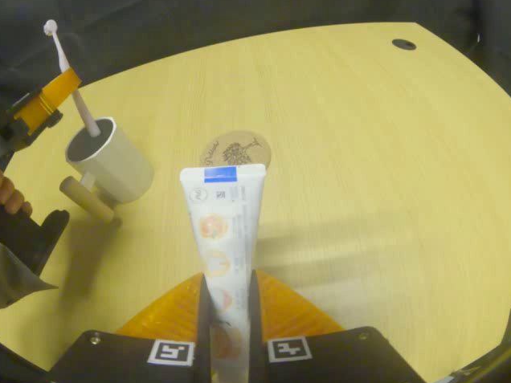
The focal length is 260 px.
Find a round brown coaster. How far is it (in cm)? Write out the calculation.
Position in the image: (235, 148)
Edges: (205, 149), (270, 148)
Size in pixels = sqrt((270 - 205)^2 + (149 - 148)^2) = 65 px
Physical size: about 8.6 cm
Distance = focal length * physical size / size in pixels = 260 * 8.6 / 65 = 34.4 cm
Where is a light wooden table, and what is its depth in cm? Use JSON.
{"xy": [394, 171], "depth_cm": 25.2}
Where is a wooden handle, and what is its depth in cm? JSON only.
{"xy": [87, 199], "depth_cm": 23.7}
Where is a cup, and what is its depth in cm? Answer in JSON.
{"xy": [113, 165], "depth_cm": 26.8}
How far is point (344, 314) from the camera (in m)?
0.174
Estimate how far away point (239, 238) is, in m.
0.115
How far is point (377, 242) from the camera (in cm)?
21.0
